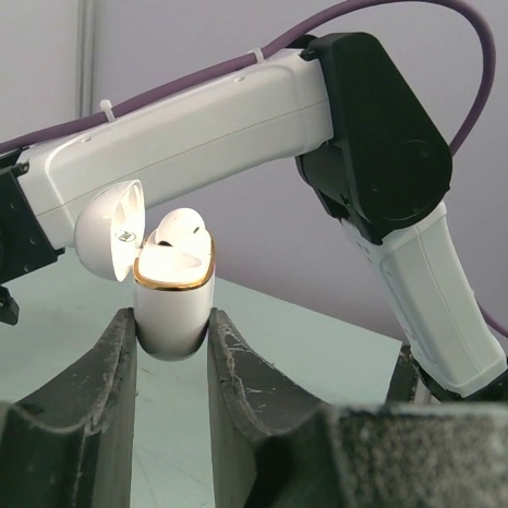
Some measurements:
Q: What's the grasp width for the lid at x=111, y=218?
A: 1.9cm
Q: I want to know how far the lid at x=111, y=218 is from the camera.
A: 12.3cm
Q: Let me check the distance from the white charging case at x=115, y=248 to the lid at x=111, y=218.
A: 0.8cm
